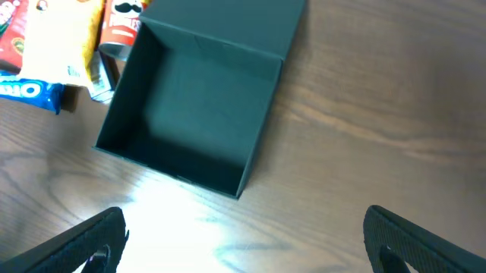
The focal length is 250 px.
- A card covers exactly one half of the image, left or right. Which half must it be if the yellow packet located at [63, 20] is hidden?
- Left.
- Hit the can located at [122, 23] sideways toward the nearest side edge of the frame. Which way is that, right or left?
- Left.
